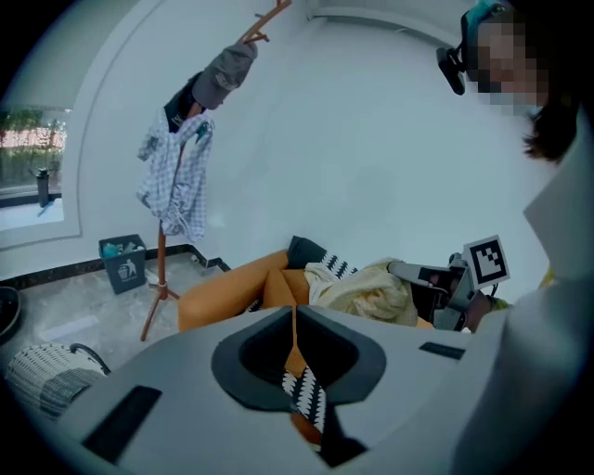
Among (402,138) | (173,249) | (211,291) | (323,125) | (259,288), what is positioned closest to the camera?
(211,291)

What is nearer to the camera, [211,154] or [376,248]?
[376,248]

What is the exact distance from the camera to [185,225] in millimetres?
421

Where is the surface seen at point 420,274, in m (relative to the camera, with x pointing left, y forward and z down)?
(-0.181, 0.155, 0.051)

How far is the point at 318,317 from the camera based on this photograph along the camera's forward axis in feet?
0.269

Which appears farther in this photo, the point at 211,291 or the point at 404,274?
the point at 211,291

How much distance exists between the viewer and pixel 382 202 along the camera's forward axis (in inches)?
25.58

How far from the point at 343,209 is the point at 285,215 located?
0.348 m

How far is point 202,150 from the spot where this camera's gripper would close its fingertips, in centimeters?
49.1

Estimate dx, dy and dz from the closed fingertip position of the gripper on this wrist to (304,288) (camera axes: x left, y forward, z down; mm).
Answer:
(-43, 483, 171)

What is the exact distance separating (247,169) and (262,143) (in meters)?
0.211

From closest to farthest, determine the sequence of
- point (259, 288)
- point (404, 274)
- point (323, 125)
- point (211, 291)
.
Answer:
1. point (404, 274)
2. point (211, 291)
3. point (259, 288)
4. point (323, 125)

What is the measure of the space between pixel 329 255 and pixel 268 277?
1.207 ft

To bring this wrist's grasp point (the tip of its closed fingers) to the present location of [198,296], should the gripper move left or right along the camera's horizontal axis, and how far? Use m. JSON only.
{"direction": "left", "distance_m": 0.254}

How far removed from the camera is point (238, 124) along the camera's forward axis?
0.864 m

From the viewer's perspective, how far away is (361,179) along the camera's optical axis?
67.7cm

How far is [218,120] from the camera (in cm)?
71.8

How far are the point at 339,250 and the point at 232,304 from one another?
0.595m

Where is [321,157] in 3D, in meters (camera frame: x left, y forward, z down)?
(-0.163, 0.734, -0.466)

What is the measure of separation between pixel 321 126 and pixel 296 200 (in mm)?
489

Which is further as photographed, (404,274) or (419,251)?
(419,251)

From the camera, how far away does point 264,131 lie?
32.94 inches

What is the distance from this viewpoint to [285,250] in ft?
2.637

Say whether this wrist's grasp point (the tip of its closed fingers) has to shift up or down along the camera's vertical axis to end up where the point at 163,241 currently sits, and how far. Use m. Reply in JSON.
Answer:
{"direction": "up", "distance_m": 0.038}

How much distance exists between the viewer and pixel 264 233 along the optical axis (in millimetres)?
922

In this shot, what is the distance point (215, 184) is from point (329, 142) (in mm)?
911

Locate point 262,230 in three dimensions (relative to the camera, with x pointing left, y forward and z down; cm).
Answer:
(20.9, 92.6, -5.0)
